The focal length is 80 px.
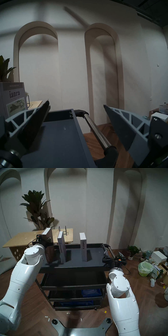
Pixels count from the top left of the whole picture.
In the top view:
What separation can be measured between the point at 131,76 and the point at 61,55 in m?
1.537

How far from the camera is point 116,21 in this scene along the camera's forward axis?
1.698 m

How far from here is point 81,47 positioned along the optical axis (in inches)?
58.80

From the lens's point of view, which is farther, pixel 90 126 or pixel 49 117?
pixel 49 117

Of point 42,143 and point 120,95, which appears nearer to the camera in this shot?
point 42,143

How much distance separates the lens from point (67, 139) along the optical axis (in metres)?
0.278

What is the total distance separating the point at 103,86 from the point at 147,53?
145.9 centimetres

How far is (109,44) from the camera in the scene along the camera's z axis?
73.18 inches

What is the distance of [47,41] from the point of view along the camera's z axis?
150.6 centimetres

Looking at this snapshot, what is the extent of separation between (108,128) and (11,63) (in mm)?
2212

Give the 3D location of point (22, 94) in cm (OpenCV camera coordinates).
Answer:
(-24.0, 4.1, 28.8)

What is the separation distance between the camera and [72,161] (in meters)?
0.184

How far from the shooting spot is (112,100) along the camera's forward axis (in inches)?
74.73

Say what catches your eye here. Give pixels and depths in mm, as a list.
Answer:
- chrome handle bar (95, 129): 278 mm

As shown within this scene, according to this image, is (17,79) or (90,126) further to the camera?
(17,79)

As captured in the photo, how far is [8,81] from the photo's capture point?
116.2cm

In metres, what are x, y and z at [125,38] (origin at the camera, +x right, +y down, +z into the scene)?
(0.939, -1.027, 1.751)

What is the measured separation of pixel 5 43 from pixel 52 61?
923 millimetres
